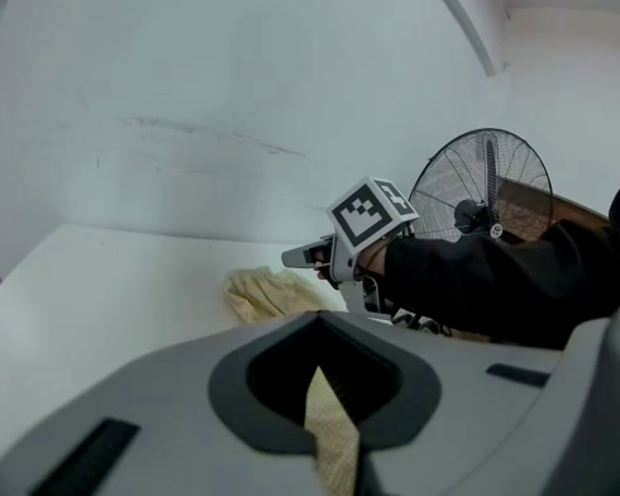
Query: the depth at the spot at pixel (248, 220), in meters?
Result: 0.541 m
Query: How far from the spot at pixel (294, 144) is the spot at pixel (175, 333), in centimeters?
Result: 51.0 cm
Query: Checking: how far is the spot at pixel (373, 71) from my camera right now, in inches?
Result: 17.6 in
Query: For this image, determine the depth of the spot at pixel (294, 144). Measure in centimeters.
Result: 48.5 cm
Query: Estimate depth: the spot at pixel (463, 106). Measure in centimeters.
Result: 69.8 cm
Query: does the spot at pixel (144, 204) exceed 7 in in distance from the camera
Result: yes
